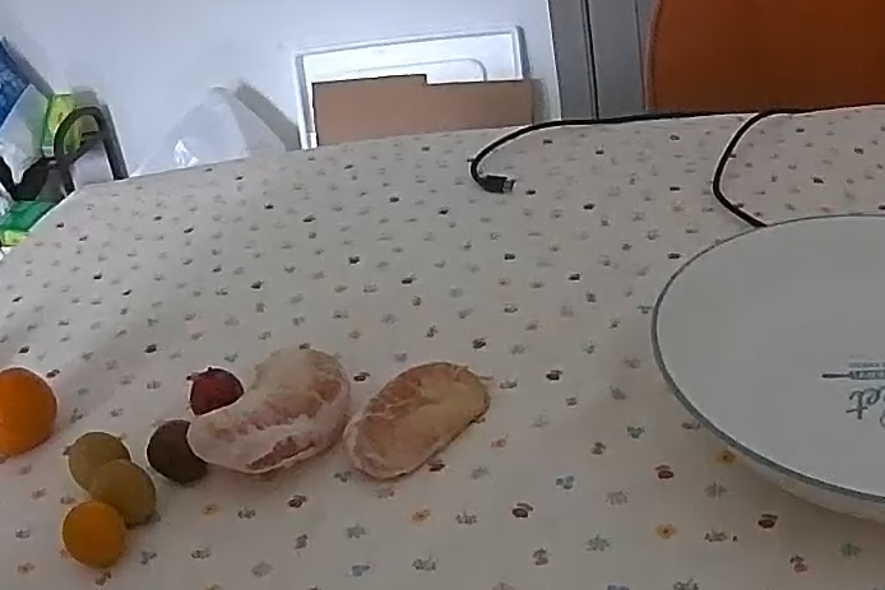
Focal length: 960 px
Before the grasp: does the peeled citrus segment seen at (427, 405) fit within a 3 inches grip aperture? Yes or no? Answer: Yes
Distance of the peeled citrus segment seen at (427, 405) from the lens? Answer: 15.3 inches
